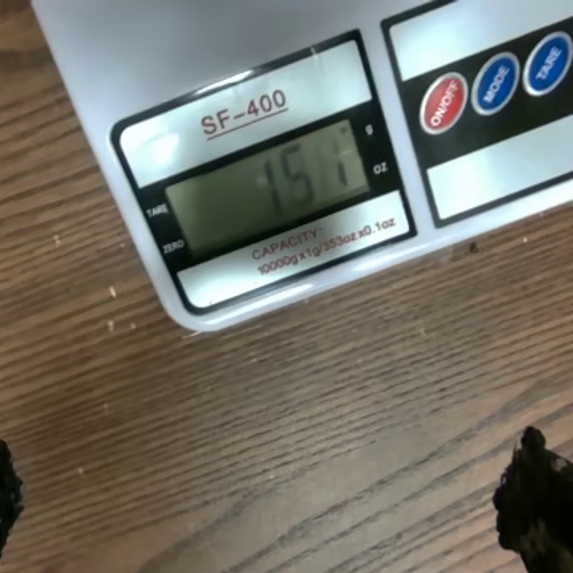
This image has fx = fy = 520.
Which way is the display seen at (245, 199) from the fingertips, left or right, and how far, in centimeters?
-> Left: 0.6 centimetres.
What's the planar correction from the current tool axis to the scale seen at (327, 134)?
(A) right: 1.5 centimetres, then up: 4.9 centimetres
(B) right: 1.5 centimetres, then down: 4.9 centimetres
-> (A) right: 1.5 centimetres, then up: 4.9 centimetres
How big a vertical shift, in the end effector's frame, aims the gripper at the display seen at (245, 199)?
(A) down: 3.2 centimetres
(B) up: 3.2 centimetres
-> (B) up: 3.2 centimetres
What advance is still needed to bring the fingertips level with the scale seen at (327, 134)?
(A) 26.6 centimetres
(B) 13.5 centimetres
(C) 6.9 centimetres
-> (C) 6.9 centimetres
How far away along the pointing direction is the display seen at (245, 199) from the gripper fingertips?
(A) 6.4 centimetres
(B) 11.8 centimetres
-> (A) 6.4 centimetres
